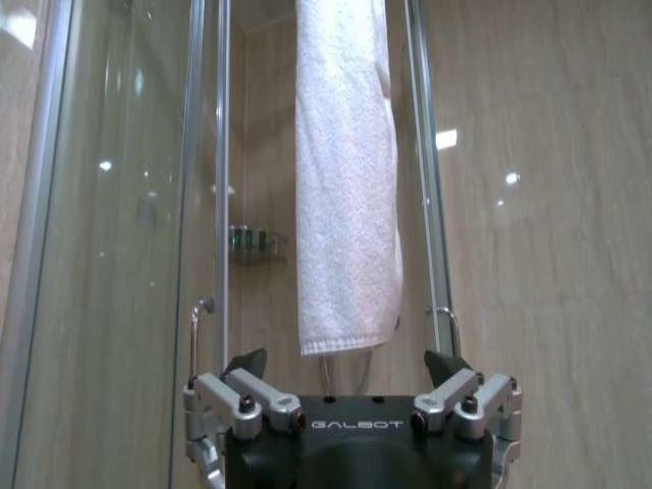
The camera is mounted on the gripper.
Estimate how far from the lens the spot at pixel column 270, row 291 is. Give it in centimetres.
140.5 cm
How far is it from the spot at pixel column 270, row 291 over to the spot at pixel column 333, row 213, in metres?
0.961 m
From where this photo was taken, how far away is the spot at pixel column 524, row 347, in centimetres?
107.7 cm
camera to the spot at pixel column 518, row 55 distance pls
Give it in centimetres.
125.3 cm
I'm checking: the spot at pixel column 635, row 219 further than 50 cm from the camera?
yes
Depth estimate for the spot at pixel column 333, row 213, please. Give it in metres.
0.494 m
